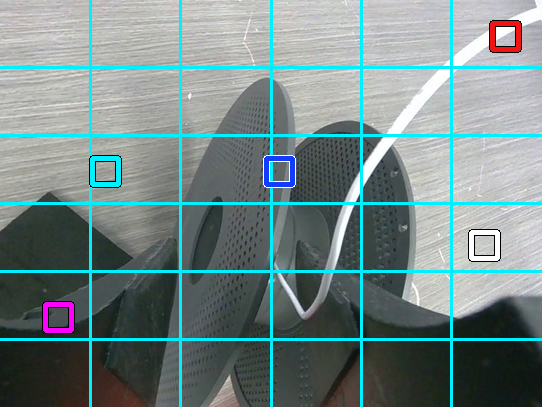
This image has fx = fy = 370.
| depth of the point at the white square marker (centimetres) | 48.4 |
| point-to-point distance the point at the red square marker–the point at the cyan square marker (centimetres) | 62.0 |
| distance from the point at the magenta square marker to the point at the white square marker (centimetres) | 52.1 |
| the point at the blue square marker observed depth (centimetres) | 14.0 |
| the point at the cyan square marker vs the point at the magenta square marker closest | point at the magenta square marker |
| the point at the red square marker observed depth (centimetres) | 58.9 |
